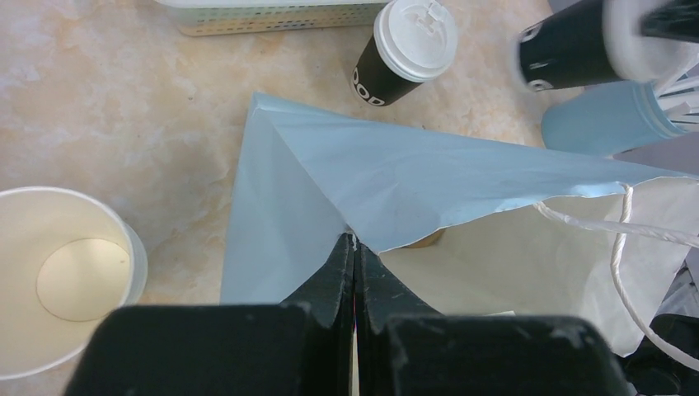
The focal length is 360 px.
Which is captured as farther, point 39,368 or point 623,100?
point 623,100

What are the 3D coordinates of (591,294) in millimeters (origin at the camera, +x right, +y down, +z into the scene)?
(151, 62, 226)

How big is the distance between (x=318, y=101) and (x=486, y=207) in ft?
1.060

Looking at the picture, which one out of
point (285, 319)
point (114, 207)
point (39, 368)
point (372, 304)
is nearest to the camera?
point (285, 319)

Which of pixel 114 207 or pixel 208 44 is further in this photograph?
pixel 208 44

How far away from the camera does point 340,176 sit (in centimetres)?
18.6

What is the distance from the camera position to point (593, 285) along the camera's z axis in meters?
0.226

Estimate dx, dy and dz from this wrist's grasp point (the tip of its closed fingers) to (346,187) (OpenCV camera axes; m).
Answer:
(-0.004, -0.024, 0.026)

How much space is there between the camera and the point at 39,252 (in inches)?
9.48

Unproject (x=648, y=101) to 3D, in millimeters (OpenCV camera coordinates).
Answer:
(366, -120, 439)

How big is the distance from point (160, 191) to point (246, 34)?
20.3 cm

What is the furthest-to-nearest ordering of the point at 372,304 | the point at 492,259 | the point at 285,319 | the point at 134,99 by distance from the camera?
the point at 134,99
the point at 492,259
the point at 372,304
the point at 285,319

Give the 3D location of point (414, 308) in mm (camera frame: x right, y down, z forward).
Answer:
(13, 24, 78)

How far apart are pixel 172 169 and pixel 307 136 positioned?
0.187 m

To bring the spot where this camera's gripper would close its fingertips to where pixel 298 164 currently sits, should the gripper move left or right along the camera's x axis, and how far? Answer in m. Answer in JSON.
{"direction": "left", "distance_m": 0.033}

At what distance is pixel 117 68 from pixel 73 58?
3.5 cm

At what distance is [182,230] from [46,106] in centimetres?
16.2

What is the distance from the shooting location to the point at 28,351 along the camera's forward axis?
7.42 inches

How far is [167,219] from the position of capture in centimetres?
33.9

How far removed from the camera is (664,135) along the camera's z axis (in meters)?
0.454

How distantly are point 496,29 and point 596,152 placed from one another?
0.250 m

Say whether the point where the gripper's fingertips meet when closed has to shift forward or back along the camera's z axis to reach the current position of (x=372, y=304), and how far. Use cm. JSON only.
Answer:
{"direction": "back", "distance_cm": 7.1}

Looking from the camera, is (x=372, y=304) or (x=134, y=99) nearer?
(x=372, y=304)

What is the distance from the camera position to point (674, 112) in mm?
436

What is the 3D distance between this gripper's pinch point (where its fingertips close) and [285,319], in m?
0.117

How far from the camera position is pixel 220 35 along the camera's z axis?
395 millimetres

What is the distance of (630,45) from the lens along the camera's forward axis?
0.885ft
